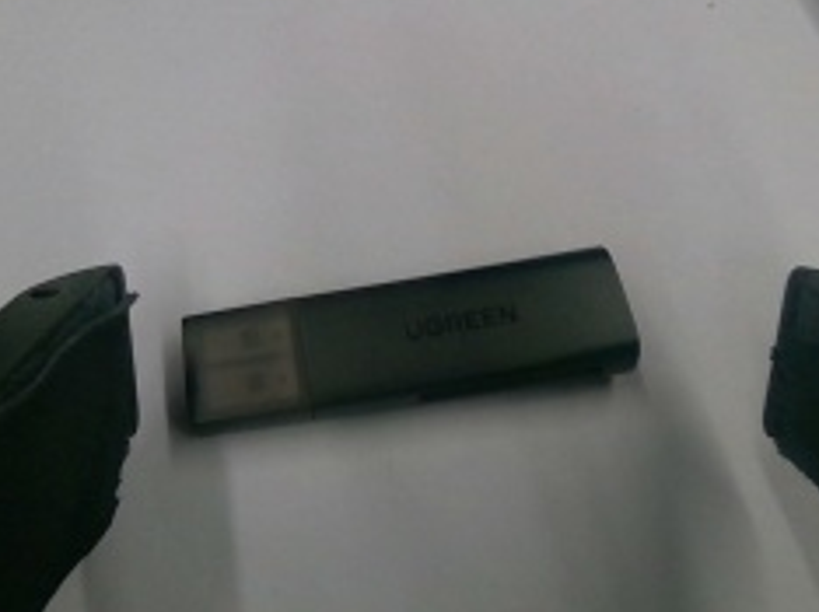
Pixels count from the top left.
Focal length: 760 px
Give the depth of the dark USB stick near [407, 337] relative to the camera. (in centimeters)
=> 10.4 cm
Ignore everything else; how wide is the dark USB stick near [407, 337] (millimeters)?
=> 16 mm
